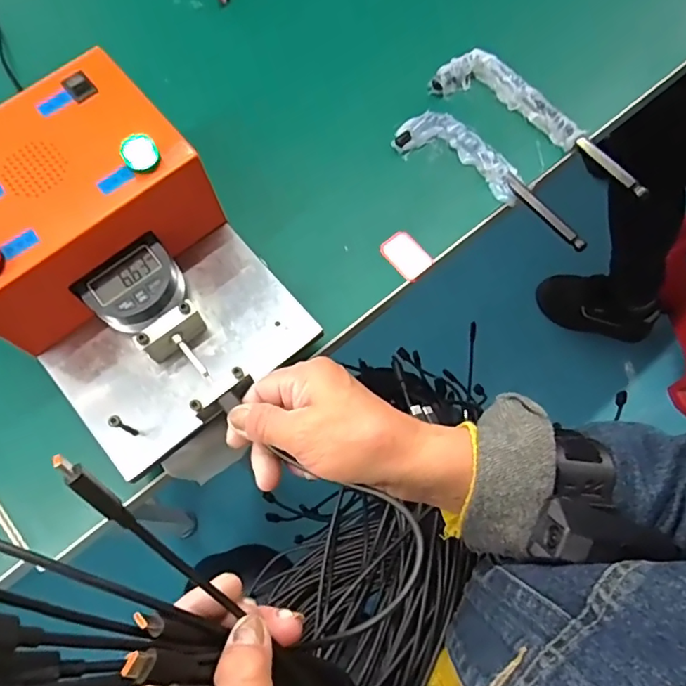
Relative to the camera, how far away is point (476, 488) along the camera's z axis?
27.1 cm

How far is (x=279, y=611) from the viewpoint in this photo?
0.23m

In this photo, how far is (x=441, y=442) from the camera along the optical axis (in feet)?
0.92

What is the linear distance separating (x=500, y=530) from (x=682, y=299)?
943 mm

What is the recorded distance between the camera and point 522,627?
0.24 meters

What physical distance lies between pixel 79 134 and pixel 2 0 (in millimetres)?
280

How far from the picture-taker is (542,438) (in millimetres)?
278

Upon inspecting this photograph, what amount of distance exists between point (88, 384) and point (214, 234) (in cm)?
12.6

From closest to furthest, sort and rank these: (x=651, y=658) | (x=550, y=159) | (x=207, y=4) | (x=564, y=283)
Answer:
(x=651, y=658), (x=550, y=159), (x=207, y=4), (x=564, y=283)

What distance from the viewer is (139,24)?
0.49 meters

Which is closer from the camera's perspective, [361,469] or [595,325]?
[361,469]

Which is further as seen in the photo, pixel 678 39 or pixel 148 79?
pixel 678 39

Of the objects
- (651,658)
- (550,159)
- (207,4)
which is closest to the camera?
(651,658)

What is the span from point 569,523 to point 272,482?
157 millimetres

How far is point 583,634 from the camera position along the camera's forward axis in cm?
20.1

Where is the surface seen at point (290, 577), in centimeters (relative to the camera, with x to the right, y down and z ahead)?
(-4.9, 22.0, 49.0)

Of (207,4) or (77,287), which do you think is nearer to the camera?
(77,287)

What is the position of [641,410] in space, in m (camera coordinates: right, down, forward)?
(0.739, 0.168, 1.297)

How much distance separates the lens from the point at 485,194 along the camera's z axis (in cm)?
40.6

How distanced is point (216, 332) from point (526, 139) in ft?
0.91

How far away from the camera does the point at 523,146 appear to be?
0.42 metres

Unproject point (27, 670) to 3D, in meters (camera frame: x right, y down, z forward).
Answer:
(-0.095, 0.099, 0.158)

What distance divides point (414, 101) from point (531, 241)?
29.61 inches
